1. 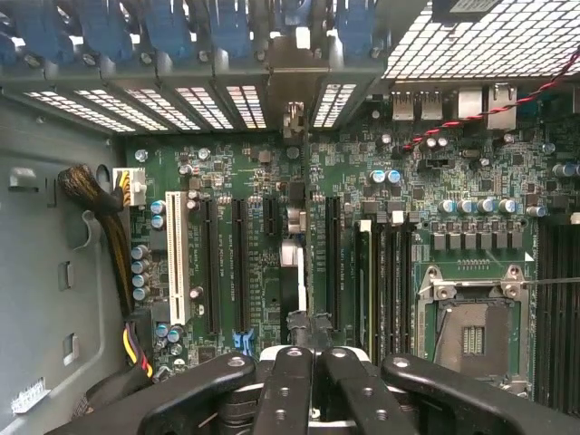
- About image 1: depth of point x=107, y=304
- around 221 mm
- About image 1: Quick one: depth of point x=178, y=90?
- around 143 mm
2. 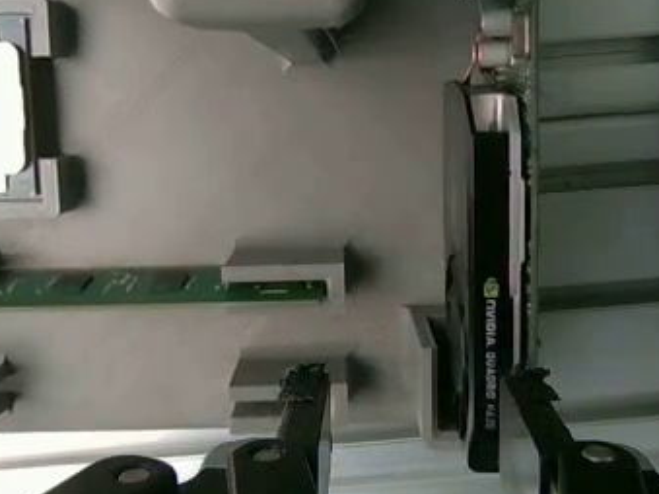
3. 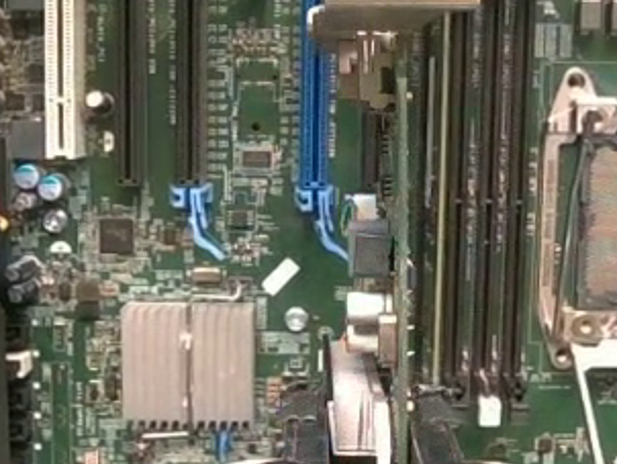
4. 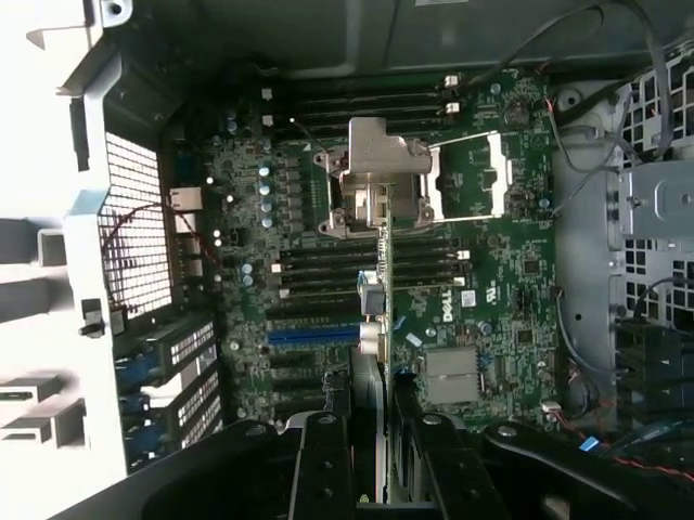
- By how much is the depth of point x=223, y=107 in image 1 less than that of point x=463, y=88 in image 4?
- 155 mm
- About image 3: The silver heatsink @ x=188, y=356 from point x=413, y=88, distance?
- around 117 mm
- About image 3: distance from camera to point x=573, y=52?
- around 265 mm
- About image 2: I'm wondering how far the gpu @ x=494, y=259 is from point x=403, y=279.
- around 80 mm
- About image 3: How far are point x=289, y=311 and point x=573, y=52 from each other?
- around 130 mm
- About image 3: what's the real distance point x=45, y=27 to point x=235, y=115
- around 66 mm
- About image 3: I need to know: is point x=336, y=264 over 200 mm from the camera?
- yes
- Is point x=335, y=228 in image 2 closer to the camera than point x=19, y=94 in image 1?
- no
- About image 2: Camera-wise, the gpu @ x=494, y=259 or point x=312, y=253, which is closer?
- the gpu @ x=494, y=259
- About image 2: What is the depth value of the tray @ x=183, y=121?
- around 239 mm
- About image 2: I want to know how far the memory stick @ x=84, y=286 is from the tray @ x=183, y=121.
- around 58 mm
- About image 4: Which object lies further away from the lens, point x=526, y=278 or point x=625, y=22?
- point x=526, y=278
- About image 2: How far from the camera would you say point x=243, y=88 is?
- around 236 mm
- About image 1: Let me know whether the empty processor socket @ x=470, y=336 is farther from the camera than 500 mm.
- no
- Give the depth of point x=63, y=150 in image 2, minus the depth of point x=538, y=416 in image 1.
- 164 mm
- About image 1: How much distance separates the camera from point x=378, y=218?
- around 221 mm
